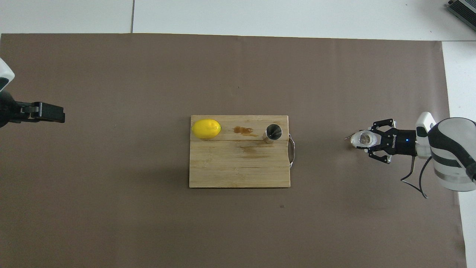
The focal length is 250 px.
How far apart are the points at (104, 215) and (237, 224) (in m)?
0.434
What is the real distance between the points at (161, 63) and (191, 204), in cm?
51.0
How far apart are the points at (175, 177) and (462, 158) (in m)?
0.751
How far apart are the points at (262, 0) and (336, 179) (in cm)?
70.8
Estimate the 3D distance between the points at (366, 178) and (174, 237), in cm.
66.4
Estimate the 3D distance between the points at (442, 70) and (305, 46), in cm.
50.5
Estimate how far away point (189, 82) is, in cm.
90.4
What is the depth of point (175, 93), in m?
0.897
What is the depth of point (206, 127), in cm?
80.9
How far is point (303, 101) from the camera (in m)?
0.898
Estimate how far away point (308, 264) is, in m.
0.824
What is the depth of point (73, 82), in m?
0.895
